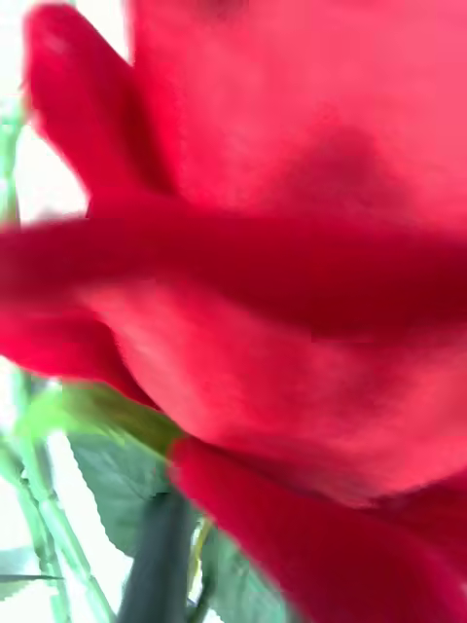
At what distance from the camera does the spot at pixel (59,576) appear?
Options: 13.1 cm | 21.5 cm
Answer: 13.1 cm
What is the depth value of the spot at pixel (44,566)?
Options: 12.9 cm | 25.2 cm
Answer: 12.9 cm
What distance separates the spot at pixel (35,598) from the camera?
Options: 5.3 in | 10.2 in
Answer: 5.3 in
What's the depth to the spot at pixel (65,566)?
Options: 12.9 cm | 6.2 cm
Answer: 12.9 cm
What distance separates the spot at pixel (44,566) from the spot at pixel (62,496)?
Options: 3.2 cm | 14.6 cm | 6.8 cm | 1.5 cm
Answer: 3.2 cm
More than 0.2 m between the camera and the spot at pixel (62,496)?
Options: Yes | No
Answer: No
